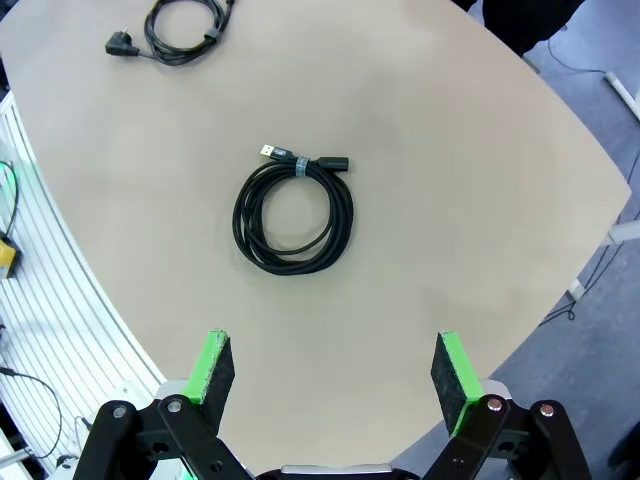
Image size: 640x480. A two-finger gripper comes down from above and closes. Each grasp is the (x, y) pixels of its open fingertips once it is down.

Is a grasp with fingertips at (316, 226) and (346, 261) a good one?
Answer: Yes

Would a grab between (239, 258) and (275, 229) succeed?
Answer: Yes

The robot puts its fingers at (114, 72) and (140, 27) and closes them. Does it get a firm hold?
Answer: Yes

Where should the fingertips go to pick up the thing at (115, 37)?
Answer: [[122, 64], [137, 34]]

